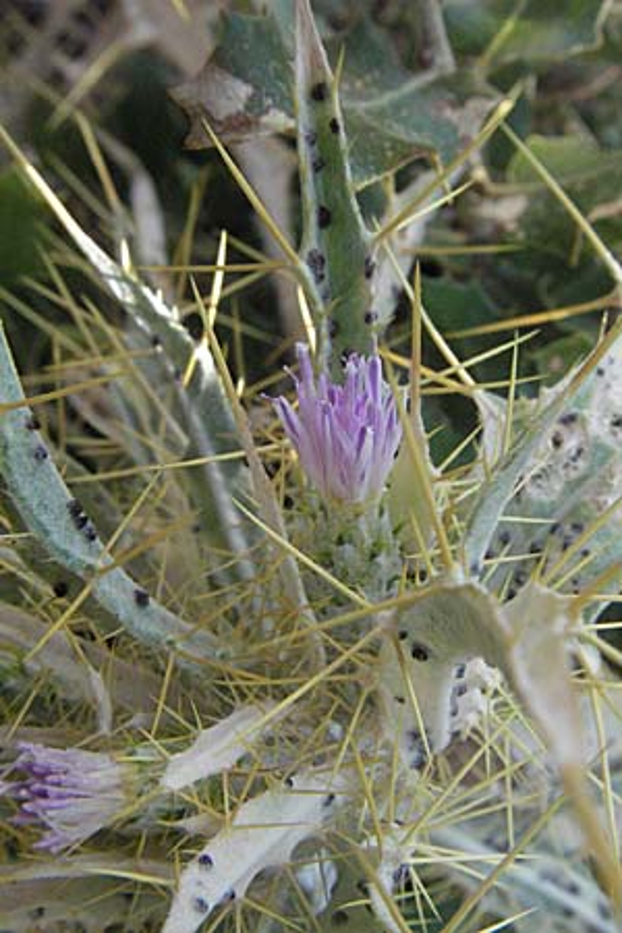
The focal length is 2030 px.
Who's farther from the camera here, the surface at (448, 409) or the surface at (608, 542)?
the surface at (448, 409)

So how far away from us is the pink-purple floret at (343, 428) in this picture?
24.4 centimeters

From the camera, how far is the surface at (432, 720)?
25.7 centimeters

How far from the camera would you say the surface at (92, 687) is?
26.9 centimeters

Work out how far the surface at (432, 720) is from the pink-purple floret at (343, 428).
4.1 centimeters

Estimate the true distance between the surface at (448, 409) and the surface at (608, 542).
4.8 centimeters

